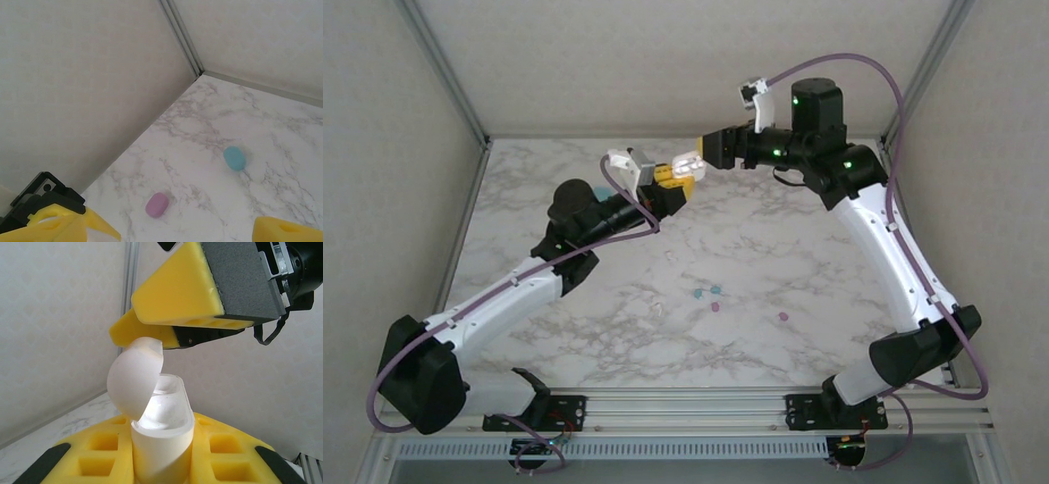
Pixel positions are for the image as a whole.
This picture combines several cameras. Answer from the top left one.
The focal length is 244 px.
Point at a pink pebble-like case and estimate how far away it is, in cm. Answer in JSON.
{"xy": [157, 204], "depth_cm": 57.0}
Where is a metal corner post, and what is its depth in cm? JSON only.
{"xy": [177, 27], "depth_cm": 78.5}
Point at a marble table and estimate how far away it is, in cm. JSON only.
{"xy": [291, 138], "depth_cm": 54.6}
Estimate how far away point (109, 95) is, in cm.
75.8
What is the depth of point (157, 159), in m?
0.699
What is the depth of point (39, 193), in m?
0.190
